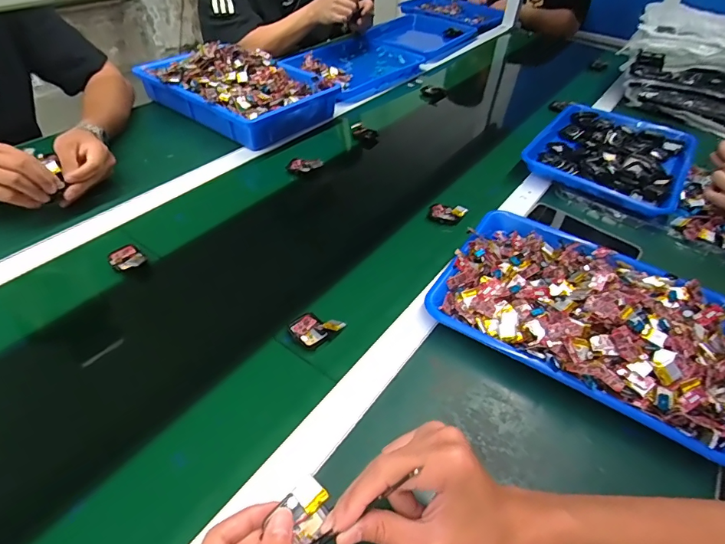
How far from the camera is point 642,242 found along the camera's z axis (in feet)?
2.24

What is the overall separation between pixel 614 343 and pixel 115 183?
76.1cm

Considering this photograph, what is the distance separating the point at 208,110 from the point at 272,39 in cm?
48.1

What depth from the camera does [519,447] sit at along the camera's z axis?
410mm

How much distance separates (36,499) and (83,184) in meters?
0.62

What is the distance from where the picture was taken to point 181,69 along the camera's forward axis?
83.2 centimetres

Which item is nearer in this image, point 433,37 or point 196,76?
point 196,76

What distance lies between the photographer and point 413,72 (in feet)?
3.58

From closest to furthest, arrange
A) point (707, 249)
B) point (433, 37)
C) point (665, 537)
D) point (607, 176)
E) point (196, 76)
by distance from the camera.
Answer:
point (665, 537) < point (707, 249) < point (607, 176) < point (196, 76) < point (433, 37)

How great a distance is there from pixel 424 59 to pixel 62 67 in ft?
2.61

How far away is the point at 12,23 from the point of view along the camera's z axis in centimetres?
69.9

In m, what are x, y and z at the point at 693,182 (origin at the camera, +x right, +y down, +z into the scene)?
(0.564, -0.152, 0.735)

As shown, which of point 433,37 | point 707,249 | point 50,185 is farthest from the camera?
point 433,37

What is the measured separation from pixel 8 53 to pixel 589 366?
3.211 feet

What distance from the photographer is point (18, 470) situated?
0.77 m

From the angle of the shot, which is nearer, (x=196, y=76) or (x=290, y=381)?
(x=290, y=381)

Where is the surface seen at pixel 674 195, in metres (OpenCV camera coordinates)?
(0.516, -0.126, 0.714)

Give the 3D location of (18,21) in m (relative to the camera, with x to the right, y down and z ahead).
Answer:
(-0.562, -0.410, 0.704)

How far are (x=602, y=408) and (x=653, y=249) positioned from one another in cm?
38.7

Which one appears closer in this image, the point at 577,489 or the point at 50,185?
the point at 577,489

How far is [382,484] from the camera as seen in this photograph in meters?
0.27

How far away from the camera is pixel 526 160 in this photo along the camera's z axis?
2.388 feet

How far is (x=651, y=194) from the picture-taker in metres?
0.69
